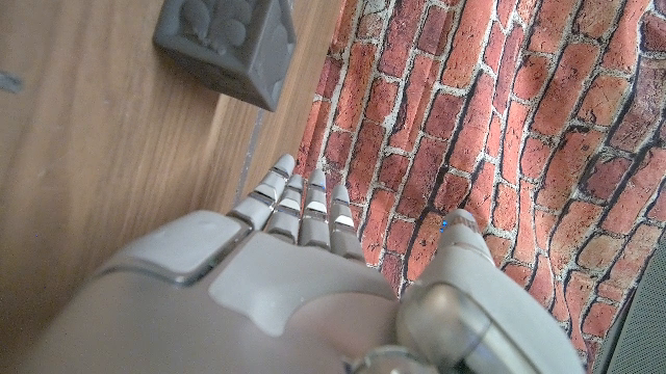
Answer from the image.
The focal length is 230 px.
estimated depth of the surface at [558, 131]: 0.53 meters
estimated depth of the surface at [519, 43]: 0.53 meters
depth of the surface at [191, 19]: 0.12 meters
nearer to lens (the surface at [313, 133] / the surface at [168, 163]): The surface at [168, 163]
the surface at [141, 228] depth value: 0.15 meters
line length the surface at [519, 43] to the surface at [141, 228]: 0.75 meters
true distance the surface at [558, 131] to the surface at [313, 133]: 0.56 meters
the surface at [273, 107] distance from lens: 0.17 meters
